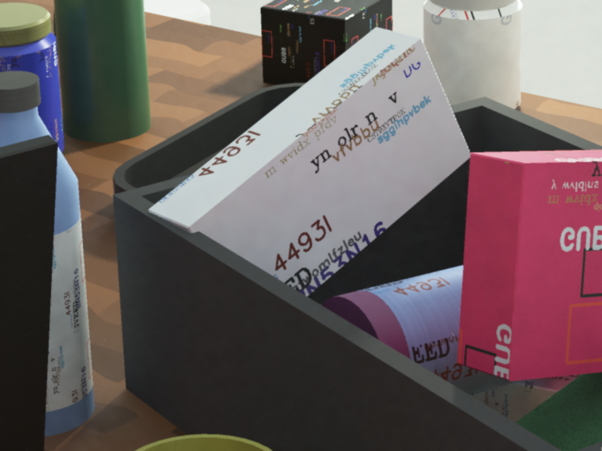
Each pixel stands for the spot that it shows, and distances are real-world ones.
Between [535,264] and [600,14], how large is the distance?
10.247 feet

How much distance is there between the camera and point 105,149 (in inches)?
60.99

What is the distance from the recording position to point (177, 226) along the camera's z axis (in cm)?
110.4

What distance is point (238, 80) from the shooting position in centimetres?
168.7

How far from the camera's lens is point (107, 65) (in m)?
1.541

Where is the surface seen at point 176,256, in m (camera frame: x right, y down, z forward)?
(-0.066, 0.016, 1.101)

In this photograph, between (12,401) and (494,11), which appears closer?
(12,401)

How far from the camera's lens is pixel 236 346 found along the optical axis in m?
1.069

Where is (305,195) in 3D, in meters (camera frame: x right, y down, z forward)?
(0.003, -0.016, 1.135)

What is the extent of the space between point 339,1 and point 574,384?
70.6cm

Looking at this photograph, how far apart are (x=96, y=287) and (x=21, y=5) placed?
28.7cm

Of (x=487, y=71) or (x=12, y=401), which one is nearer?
(x=12, y=401)

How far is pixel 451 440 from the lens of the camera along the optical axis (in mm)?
921

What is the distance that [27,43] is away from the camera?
58.22 inches

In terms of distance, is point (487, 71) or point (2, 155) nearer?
point (2, 155)

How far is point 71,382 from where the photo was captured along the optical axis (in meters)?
1.142

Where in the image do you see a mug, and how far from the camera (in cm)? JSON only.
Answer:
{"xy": [102, 68], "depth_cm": 154.1}

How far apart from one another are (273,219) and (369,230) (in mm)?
68
